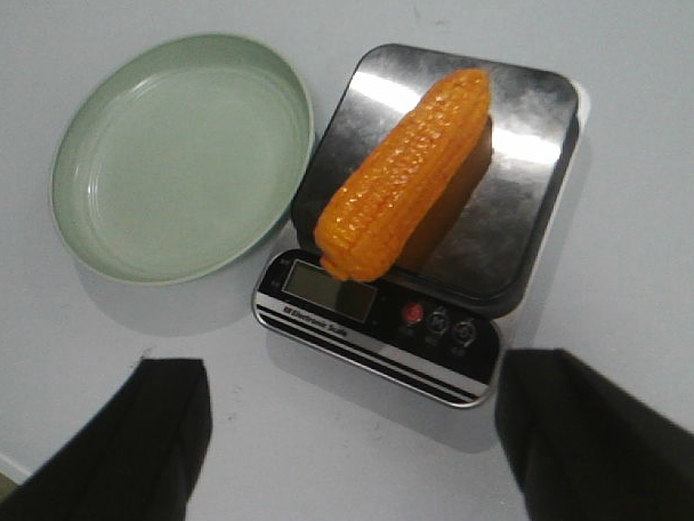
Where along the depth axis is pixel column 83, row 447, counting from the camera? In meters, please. about 0.086 m
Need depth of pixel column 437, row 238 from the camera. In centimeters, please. about 30.4 cm
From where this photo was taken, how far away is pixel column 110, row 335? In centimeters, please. about 37.8 cm
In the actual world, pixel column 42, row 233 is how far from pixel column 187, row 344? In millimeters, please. about 158 mm
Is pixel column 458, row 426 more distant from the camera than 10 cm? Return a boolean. true
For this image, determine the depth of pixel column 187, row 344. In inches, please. about 14.2 in
